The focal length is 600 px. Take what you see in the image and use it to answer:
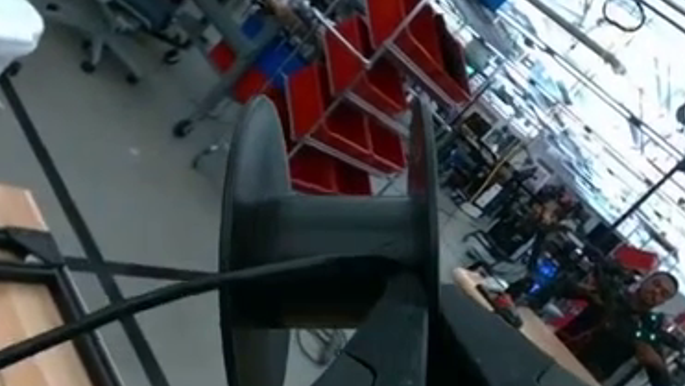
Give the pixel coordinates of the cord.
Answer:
[333, 268]

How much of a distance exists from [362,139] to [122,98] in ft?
4.535

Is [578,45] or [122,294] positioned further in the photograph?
[578,45]

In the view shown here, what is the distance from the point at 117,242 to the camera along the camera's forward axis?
235.5cm

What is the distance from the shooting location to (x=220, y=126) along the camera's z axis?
3.876m

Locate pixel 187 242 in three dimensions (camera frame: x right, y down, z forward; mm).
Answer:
(-699, 228, 2748)

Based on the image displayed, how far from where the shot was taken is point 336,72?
10.390ft

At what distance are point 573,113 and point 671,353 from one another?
212.3cm

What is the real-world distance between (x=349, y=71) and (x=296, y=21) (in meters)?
0.577

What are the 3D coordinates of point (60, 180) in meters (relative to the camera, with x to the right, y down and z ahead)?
(-1.113, -0.050, 2.413)

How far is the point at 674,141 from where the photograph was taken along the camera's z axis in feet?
13.281

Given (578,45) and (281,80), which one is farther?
(578,45)

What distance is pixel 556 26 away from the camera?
4514 millimetres

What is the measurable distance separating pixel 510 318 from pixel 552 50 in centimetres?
287.8

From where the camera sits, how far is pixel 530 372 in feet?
0.227

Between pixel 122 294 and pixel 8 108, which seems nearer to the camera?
pixel 122 294

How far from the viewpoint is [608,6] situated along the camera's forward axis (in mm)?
4196

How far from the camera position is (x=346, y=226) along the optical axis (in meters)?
0.131
